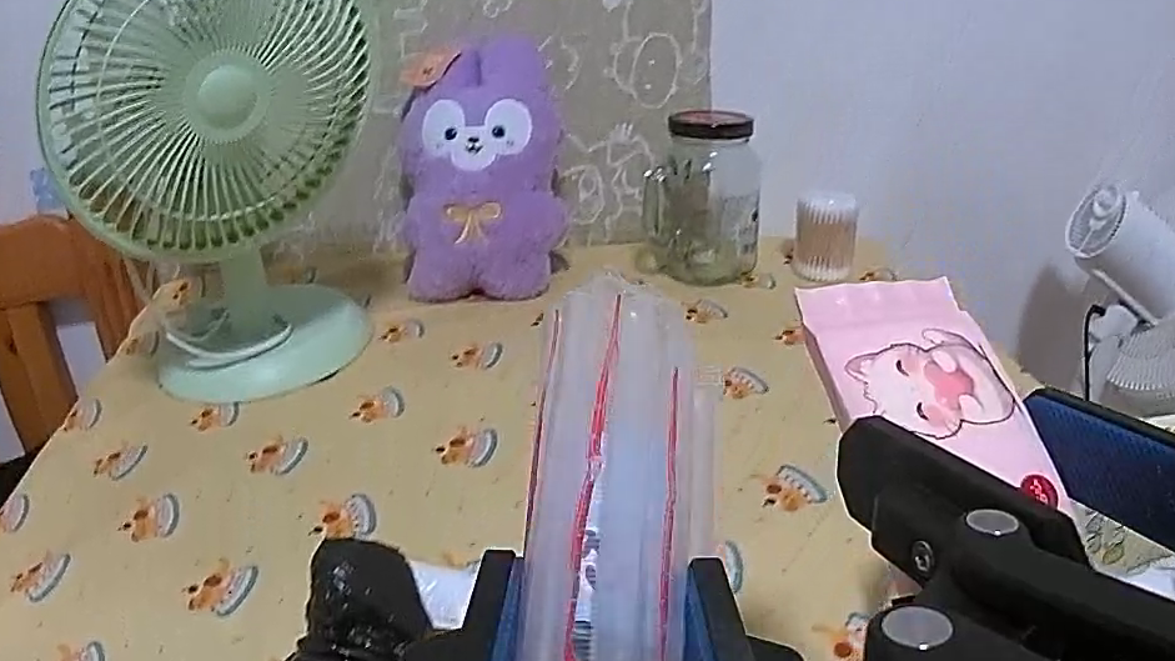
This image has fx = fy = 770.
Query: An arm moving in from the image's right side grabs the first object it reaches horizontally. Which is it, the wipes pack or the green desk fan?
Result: the wipes pack
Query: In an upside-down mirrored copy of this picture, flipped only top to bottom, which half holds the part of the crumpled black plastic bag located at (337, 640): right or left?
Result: left
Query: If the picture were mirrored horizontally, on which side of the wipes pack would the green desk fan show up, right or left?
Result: right
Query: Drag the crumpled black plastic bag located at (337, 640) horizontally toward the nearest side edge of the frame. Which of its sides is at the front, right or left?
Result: left
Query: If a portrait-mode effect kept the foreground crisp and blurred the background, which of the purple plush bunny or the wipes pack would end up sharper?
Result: the wipes pack
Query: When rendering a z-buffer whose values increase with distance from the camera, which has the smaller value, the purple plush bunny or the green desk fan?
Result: the green desk fan
